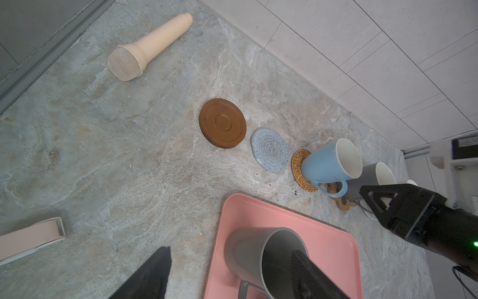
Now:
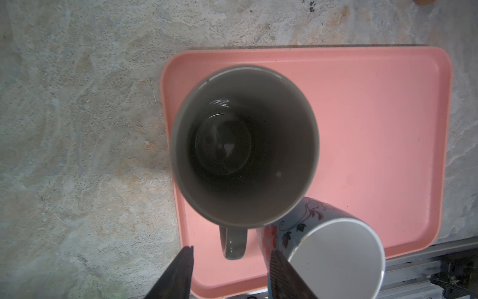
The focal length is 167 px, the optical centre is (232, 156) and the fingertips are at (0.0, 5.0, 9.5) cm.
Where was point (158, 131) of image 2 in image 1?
[209, 229]
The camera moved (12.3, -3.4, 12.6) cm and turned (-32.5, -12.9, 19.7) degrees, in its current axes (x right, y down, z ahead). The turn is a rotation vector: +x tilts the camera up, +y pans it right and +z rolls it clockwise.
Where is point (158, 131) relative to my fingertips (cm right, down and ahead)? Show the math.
Same point in image 1: (209, 229)
Lens distortion: small
With the camera's turn undone = (209, 229) rotated by (32.5, 12.9, -19.7) degrees = (256, 128)
Parallax in x = 256 - 158 = 98 px
Pixels from centre = 256 - 232 = 24 px
Depth = (focal length * move right - pixels from centre * move ahead) / parallax = (167 * 12.3 - 24 * 12.6) / 98 = (2054.1 - 302.4) / 98 = 1751.7 / 98 = 17.9 cm
Right of the camera: about -7.9 cm
Down from the camera: about -2.5 cm
Offset = (right, down, depth) - fingertips = (-7.9, -2.5, 17.9) - (0.0, 5.0, 9.5) = (-7.9, -7.5, 8.4) cm
Between the fingers? no
